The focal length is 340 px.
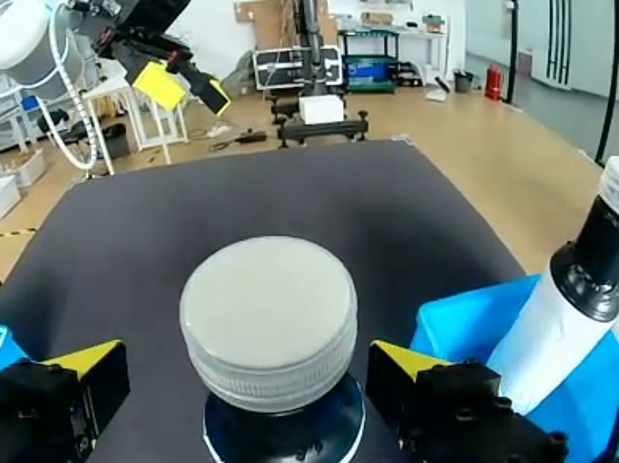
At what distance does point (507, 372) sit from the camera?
19.4 cm

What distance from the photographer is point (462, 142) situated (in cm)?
245.8

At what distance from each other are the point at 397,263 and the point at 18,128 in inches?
144.85

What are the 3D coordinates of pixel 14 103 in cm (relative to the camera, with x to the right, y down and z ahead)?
(-374.9, -172.6, 281.8)

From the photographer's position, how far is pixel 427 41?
3.796m

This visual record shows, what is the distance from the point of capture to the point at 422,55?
3905mm

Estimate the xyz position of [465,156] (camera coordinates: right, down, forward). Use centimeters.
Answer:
(118.2, -55.0, 226.6)

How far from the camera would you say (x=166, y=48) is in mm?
297

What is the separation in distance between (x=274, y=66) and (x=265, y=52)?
20.1cm

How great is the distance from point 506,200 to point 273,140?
1751 millimetres

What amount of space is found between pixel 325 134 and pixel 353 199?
2.031 metres

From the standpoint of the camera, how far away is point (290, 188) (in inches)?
19.07

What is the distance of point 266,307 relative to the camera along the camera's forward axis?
6.8cm

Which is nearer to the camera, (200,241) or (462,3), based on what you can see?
(200,241)

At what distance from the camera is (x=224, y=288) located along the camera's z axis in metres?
0.072

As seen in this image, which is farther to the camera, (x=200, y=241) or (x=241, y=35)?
(x=241, y=35)

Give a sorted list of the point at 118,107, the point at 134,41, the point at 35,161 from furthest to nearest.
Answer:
the point at 118,107 → the point at 35,161 → the point at 134,41

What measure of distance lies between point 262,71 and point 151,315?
3.446 meters

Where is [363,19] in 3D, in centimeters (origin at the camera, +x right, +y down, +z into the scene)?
(76.5, -264.9, 356.2)

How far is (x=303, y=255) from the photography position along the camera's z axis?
0.078 metres

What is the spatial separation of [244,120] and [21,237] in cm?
217.1

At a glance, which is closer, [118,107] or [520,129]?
[520,129]

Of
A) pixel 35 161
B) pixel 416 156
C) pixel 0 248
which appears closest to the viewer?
pixel 416 156
